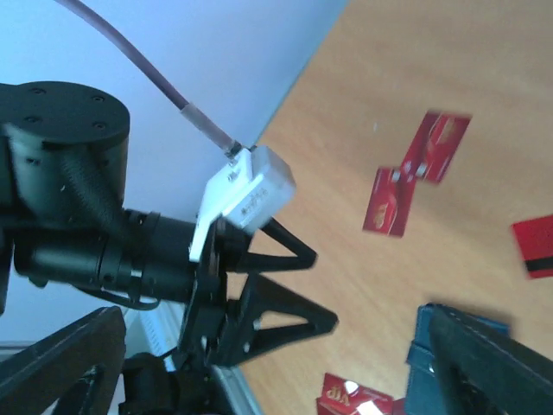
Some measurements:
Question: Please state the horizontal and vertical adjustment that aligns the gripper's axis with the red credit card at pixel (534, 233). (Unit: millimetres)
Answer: 239 mm to the right, 87 mm down

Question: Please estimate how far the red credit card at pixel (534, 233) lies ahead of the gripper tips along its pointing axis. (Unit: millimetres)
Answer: ~201 mm

